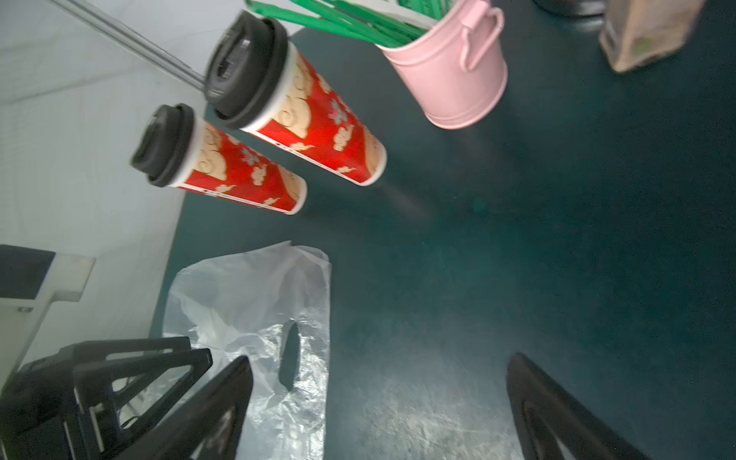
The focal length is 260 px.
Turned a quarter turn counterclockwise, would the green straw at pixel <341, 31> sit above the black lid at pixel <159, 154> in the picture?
yes
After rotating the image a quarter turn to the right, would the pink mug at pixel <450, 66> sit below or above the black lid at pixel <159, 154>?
below
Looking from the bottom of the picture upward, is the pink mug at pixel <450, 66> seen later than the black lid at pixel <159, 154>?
yes
